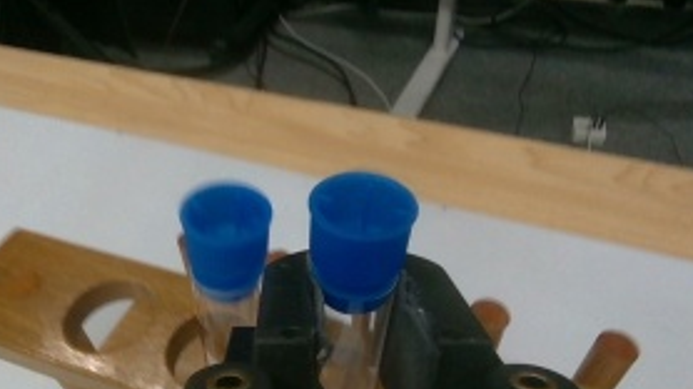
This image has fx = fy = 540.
Prompt: Measure the blue cap @ (365, 205) for me, longest side. [cm] Return JSON.
Response: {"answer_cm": 1.9}

Prompt: the blue cap @ (365, 205), width
[cm] Return JSON.
Response: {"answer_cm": 1.3}

